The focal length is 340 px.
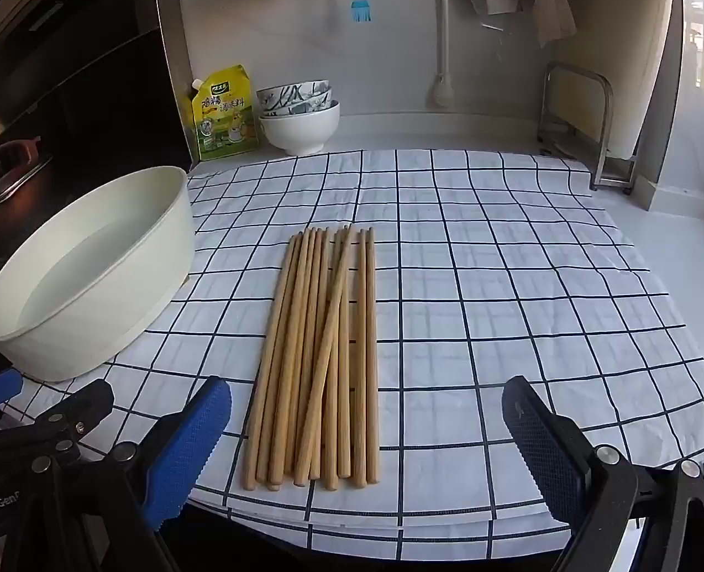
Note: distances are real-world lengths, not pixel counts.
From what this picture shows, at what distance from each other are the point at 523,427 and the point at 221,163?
24.44 inches

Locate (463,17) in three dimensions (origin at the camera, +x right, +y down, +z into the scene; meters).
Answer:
(0.184, -0.464, 0.425)

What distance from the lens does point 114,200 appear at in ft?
1.222

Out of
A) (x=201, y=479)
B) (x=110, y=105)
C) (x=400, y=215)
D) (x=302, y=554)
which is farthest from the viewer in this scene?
(x=110, y=105)

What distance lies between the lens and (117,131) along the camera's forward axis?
0.518 metres

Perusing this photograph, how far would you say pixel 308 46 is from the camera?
494 millimetres

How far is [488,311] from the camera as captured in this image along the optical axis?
0.789ft

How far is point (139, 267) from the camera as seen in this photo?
0.221 m

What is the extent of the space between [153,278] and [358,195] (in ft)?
0.813

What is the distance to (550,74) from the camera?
44.2 cm

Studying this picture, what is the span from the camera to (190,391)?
0.685ft

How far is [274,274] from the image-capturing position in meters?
0.295

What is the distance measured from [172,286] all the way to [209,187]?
0.804 ft

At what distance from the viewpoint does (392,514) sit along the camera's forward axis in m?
0.142

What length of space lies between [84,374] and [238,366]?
15.9 centimetres

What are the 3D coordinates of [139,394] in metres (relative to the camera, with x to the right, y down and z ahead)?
(-0.158, 0.079, 0.207)

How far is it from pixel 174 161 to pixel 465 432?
66.2cm

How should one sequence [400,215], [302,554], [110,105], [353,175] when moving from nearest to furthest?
[302,554] → [400,215] → [353,175] → [110,105]

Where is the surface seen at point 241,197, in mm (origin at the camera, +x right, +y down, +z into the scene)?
(-148, -119, 427)

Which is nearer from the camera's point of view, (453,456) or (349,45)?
(453,456)

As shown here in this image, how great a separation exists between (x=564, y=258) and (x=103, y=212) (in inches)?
22.05

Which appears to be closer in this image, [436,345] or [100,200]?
[436,345]

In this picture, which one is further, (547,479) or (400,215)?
(400,215)
